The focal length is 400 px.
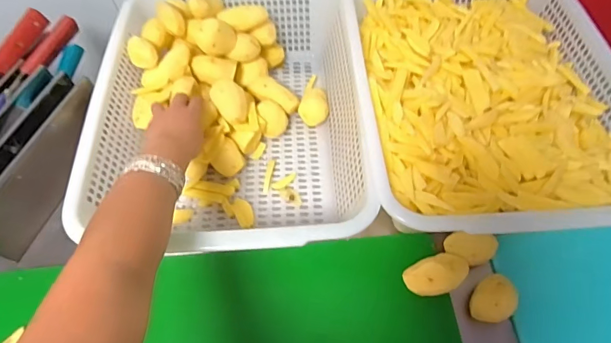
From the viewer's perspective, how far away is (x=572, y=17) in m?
0.61

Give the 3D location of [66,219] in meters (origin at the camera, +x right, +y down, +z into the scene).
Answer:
(-0.280, 0.056, 0.468)

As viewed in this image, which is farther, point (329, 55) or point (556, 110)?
point (329, 55)

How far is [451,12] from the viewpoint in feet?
2.15

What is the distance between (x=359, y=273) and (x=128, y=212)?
31.7 cm

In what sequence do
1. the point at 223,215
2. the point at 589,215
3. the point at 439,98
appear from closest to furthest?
1. the point at 589,215
2. the point at 439,98
3. the point at 223,215

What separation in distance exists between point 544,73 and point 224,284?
0.55 m

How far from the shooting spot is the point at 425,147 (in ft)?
1.67

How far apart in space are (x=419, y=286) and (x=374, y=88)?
27.0cm

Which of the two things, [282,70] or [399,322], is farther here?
[282,70]

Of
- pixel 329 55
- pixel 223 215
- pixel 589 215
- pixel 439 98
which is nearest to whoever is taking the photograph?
pixel 589 215

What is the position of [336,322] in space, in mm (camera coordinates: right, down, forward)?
(40, 199, 526)

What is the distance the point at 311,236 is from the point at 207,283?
19.9 cm

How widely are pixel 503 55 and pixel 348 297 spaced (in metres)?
0.42

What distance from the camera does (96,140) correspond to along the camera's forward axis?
521mm

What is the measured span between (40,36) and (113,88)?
17.7 cm

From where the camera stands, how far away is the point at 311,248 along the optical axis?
55.9cm

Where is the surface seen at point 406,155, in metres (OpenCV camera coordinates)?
(0.129, -0.020, 0.515)

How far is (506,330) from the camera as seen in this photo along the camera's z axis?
1.699ft

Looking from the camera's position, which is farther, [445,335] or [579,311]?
[579,311]

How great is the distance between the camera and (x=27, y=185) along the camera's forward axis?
0.56 meters

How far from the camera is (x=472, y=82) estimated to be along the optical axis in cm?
57.0

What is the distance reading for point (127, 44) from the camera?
24.05 inches
